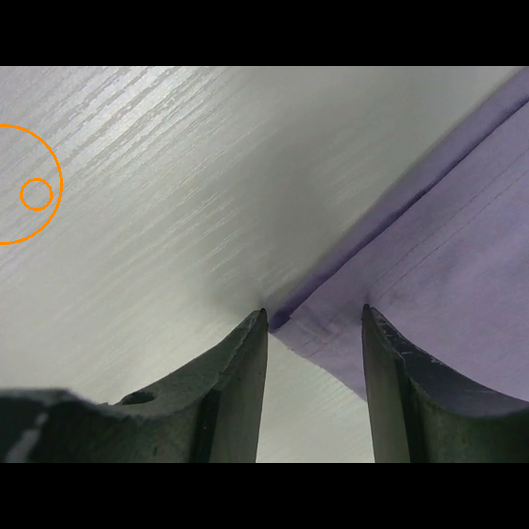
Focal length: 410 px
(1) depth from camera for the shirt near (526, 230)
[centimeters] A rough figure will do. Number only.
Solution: 13
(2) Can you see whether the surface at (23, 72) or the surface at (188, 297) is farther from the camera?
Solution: surface at (188, 297)
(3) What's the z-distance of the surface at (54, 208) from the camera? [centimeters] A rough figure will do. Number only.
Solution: 13
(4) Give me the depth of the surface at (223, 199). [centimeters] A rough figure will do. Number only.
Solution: 13
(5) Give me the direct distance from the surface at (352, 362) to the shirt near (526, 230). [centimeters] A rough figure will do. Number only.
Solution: 8
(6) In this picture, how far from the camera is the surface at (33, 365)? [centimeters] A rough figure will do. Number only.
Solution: 16
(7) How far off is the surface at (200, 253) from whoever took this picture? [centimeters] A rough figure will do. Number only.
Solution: 14
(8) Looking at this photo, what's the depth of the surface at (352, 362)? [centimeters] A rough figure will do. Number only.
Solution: 16
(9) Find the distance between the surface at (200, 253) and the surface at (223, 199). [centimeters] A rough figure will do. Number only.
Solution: 2
